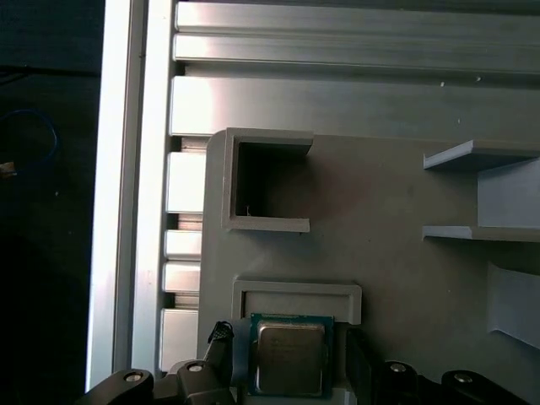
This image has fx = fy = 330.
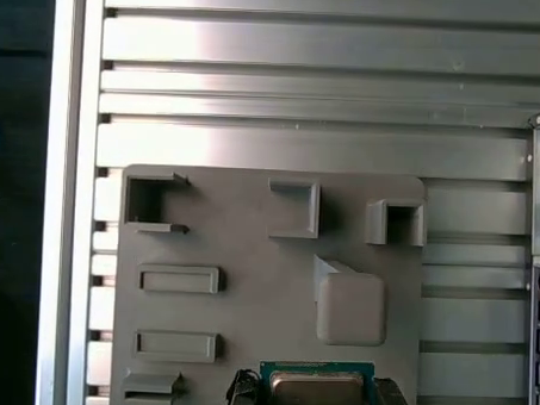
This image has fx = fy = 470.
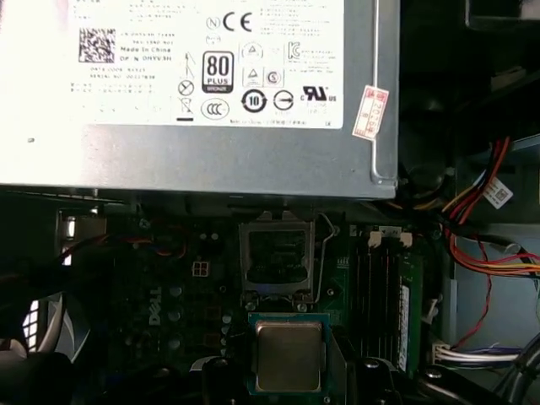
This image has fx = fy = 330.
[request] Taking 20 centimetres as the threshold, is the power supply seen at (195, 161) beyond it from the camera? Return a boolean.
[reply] false
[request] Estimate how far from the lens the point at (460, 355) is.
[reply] Depth: 20.0 centimetres.
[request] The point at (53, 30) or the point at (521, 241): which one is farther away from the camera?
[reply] The point at (521, 241) is farther.
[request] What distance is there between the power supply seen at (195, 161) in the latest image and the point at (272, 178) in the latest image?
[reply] 2.2 centimetres or so.
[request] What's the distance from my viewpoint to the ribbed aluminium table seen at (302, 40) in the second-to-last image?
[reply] That's 35.1 centimetres.
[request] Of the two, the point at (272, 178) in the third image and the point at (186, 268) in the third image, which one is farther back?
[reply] The point at (186, 268) in the third image is the more distant one.
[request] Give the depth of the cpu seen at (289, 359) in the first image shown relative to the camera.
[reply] Around 14.7 centimetres.
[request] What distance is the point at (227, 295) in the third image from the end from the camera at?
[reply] Close to 16.2 centimetres.
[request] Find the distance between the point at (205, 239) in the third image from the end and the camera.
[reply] Looks like 16.3 centimetres.
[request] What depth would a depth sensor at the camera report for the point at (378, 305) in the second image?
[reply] About 19.5 centimetres.
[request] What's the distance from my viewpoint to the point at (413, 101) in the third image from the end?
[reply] 17.2 centimetres, roughly.
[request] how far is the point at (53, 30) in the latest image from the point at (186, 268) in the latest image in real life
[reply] Close to 16.7 centimetres.
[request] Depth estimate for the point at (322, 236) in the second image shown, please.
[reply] 33.6 centimetres from the camera.
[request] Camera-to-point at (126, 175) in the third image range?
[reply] It's 9.2 centimetres away.
